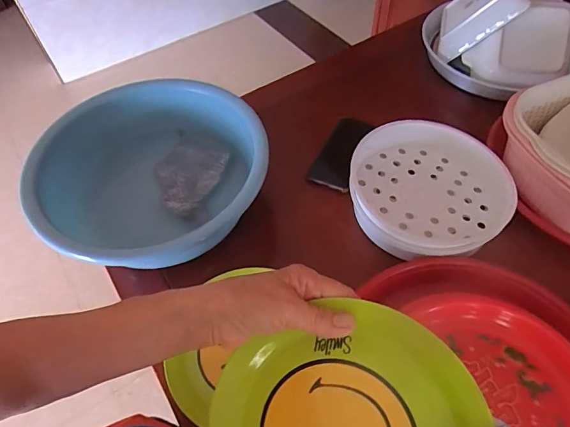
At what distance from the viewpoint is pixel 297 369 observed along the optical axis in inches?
12.30

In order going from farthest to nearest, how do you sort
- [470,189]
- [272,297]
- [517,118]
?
[470,189] > [517,118] > [272,297]

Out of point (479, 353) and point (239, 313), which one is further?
point (479, 353)

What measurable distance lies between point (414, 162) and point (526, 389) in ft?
1.15

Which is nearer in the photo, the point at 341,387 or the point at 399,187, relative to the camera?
the point at 341,387

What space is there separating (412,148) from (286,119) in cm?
23.0

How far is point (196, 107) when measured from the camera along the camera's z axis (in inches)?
25.67

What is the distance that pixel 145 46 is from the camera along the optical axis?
2.59 metres

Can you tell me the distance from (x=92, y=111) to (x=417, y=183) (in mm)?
517

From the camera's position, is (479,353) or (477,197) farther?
(477,197)

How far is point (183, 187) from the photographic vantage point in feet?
2.04

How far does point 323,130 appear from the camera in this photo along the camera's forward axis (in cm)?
73.2

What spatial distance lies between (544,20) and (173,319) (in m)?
0.77

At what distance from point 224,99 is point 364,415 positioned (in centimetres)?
47.3

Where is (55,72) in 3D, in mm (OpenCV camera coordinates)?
(-1346, -827, 2409)

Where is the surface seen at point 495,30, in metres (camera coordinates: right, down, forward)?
(0.386, -0.338, 0.754)

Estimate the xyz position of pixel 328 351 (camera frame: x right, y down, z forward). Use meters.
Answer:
(0.033, 0.104, 0.309)

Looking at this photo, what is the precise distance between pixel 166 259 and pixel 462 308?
35.0 centimetres

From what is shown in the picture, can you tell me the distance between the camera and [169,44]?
8.765ft

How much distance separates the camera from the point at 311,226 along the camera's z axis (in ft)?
2.28

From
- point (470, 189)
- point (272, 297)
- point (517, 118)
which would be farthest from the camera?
point (470, 189)

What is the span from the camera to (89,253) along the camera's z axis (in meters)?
0.47

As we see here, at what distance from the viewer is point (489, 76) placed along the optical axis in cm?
76.0
